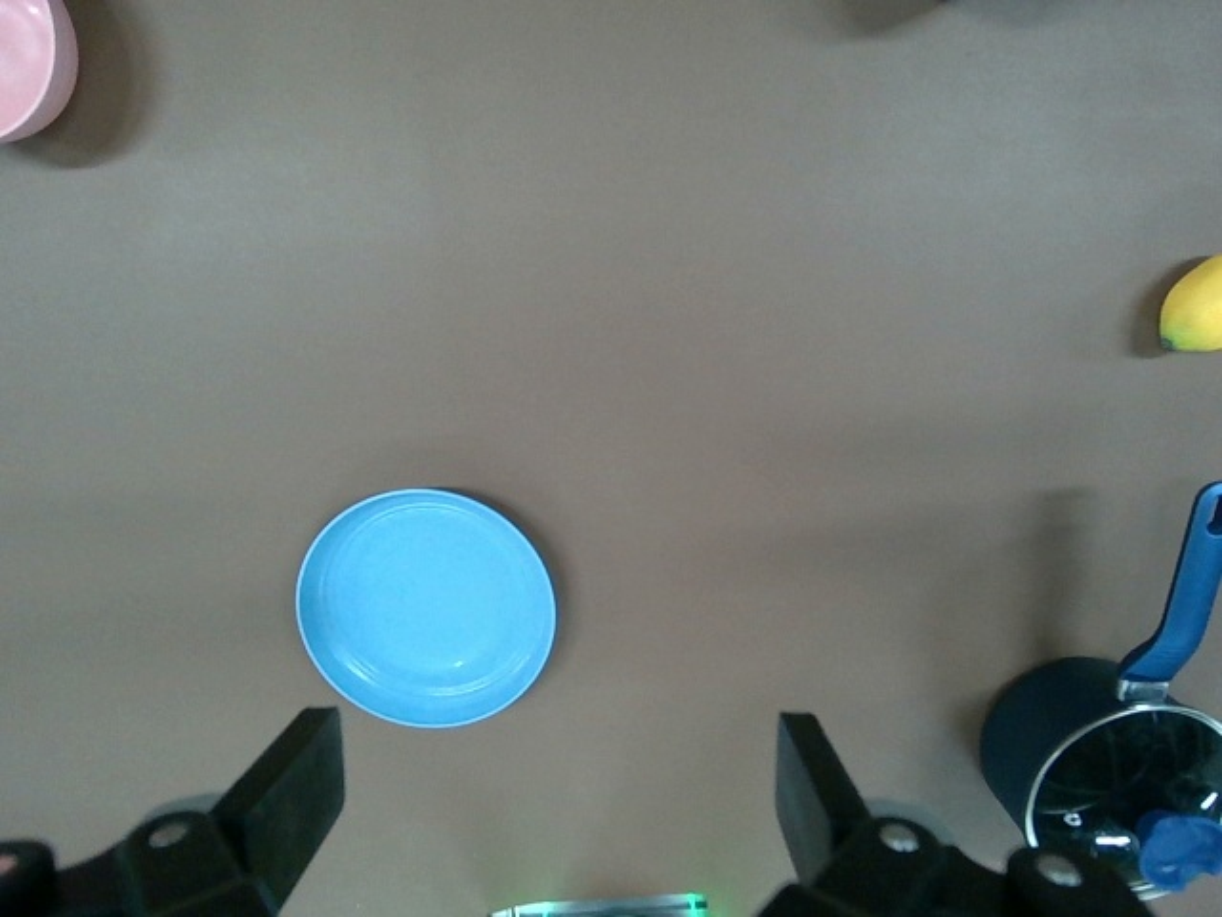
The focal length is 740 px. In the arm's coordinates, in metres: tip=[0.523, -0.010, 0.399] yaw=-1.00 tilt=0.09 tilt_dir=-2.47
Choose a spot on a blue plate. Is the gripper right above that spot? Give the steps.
Blue plate: pixel (424, 608)
Going straight down, the gripper lands at: (590, 429)
Offset right in the image ≈ -0.133 m
Offset up in the image ≈ -0.141 m
Image right, in the arm's axes = (cos(yaw), sin(yaw)) = (cos(-1.00), sin(-1.00)) = (0.540, -0.841)
Image up, in the arm's axes = (-sin(yaw), cos(yaw)) = (0.841, 0.540)
Move = offset right × image right + offset up × image up = -0.133 × (0.540, -0.841) + (-0.141) × (0.841, 0.540) = (-0.190, 0.036) m
Target = tip + move = (0.523, -0.010) + (-0.190, 0.036) = (0.333, 0.026) m
Length of the move = √((-0.190)² + 0.036²) = 0.193 m
Lined up (within 0.02 m)? 0.193 ≥ 0.02, so no
